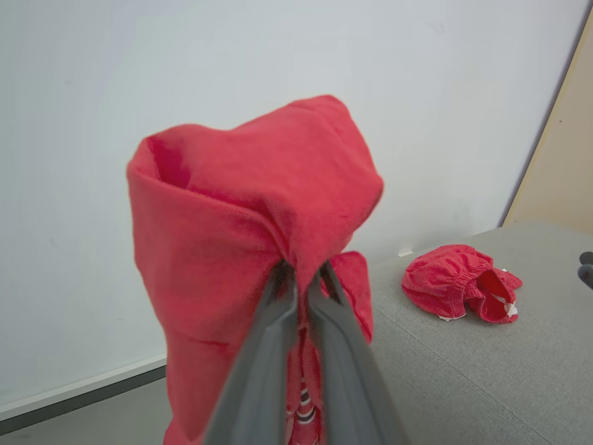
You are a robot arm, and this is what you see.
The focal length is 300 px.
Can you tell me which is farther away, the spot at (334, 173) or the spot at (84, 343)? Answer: the spot at (84, 343)
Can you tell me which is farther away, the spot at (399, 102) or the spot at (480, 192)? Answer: the spot at (480, 192)
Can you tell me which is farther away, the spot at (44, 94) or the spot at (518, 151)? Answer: the spot at (518, 151)
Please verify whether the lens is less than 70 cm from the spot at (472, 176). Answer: no
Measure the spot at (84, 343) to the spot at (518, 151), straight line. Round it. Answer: 156 cm
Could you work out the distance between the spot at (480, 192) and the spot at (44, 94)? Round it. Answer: 132 cm
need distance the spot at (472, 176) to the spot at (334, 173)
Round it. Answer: 119 cm
